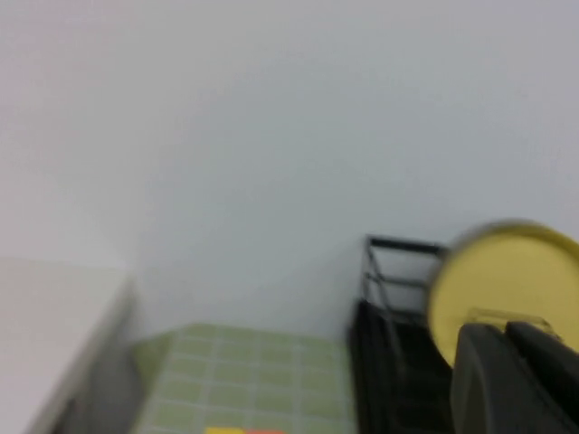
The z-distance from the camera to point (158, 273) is 73.6 cm.
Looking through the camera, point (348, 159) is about 65.8 cm away.
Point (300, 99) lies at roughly 63.6 cm from the camera.
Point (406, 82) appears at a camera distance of 62.2 cm.
